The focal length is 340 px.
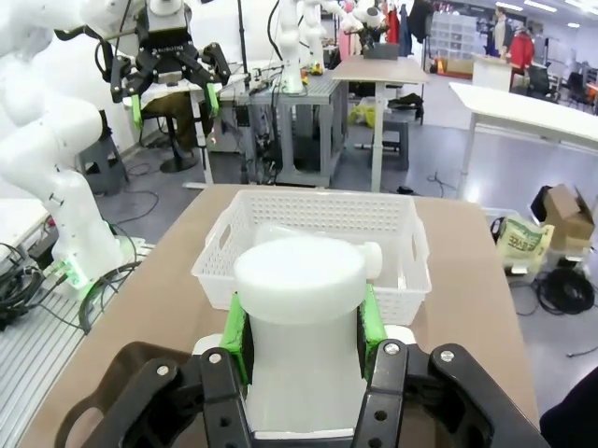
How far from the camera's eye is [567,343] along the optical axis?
121.7 cm

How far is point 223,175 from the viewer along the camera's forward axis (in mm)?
2778

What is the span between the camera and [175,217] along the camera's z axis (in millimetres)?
2264

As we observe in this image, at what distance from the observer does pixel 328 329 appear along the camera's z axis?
122 mm

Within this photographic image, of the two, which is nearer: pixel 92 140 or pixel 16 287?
pixel 92 140

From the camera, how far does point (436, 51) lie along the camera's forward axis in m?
5.38

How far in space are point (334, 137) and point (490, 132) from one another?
2.34 metres

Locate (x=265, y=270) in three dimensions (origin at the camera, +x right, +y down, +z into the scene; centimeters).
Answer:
(-1.3, 1.4, 12.7)

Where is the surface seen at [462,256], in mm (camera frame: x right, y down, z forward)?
(265, 37, 509)

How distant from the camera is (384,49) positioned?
2.42 meters

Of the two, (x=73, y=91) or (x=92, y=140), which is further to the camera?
(x=73, y=91)

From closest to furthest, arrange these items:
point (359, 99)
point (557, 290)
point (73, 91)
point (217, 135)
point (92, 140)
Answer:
point (92, 140) < point (557, 290) < point (73, 91) < point (217, 135) < point (359, 99)

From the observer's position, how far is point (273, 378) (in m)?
0.13

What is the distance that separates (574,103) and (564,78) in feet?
2.49

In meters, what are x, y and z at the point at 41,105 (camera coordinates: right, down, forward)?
(-0.532, -0.263, 0.515)

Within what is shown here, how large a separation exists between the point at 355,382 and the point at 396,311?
0.28m

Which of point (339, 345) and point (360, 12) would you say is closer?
point (339, 345)

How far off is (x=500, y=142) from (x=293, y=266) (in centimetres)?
393.5

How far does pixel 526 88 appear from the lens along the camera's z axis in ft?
12.76

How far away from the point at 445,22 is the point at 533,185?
14.137 feet

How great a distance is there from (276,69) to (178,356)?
253.0 cm

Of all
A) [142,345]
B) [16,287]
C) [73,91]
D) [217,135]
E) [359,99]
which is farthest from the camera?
[359,99]

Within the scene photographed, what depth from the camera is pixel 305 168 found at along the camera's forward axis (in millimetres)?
2473
